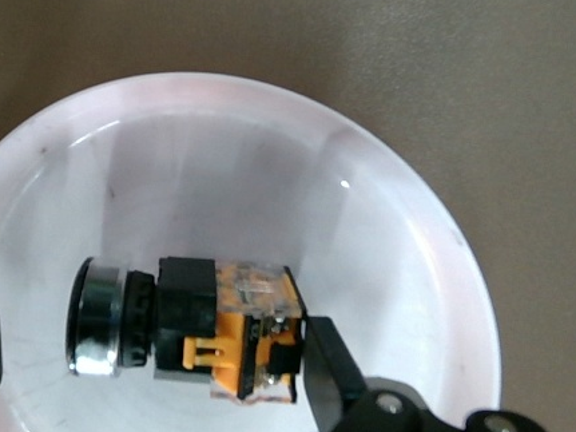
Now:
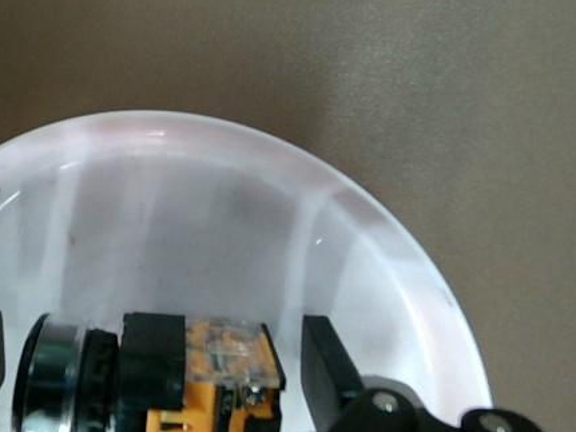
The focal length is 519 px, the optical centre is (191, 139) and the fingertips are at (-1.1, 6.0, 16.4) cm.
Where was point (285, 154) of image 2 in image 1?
[307, 110]
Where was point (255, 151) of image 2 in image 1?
[279, 108]
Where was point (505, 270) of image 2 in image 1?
[515, 215]
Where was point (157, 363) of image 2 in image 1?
[190, 299]
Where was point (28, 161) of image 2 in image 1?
[70, 123]
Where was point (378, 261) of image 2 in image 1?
[395, 208]
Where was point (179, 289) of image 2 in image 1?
[211, 234]
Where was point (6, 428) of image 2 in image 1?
[59, 360]
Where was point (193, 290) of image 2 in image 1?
[223, 235]
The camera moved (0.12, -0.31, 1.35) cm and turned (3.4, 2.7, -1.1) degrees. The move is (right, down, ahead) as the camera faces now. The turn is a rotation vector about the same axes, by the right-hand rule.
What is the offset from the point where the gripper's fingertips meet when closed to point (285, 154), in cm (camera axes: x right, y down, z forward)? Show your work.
In image 1: (307, 110)
Lens distortion: small
Without the rotation = (307, 110) rotated by (-3.4, -2.7, 1.1) degrees = (282, 143)
Parallax in y = 143 - 154 = -11 px
Pixels from centre = 143 - 139 = 4 px
Depth = (focal length × move down - pixels from centre × move ahead) / parallax = (519 × (-0.31) - 4 × 1.35) / (-11) = (-160.89 - 5.4) / (-11) = -166.29 / (-11) = 15.1 cm
Right of the camera = (x - centre x) × depth / focal length = (285 - 191) × 15.1 / 519 = 2.7 cm
Down from the camera = (y - centre y) × depth / focal length = (154 - 139) × 15.1 / 519 = 0.4 cm
From the fingertips = (right, down, depth) - fingertips = (2.7, 0.4, 15.1) - (-1.1, 6.0, 16.4) = (3.8, -5.6, -1.3) cm
Between the fingers? no
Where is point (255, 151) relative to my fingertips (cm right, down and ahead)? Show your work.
In image 1: (279, 108)
Lens distortion: small
Without the rotation = (279, 108) rotated by (-3.4, -2.7, 1.1) degrees = (254, 140)
Parallax in y = 140 - 151 = -11 px
Pixels from centre = 140 - 139 = 1 px
Depth = (focal length × move down - pixels from centre × move ahead) / parallax = (519 × (-0.31) - 1 × 1.35) / (-11) = (-160.89 - 1.35) / (-11) = -162.24 / (-11) = 14.7 cm
Right of the camera = (x - centre x) × depth / focal length = (255 - 191) × 14.7 / 519 = 1.8 cm
Down from the camera = (y - centre y) × depth / focal length = (151 - 139) × 14.7 / 519 = 0.3 cm
From the fingertips = (right, down, depth) - fingertips = (1.8, 0.3, 14.7) - (-1.1, 6.0, 16.4) = (2.9, -5.7, -1.7) cm
Between the fingers? no
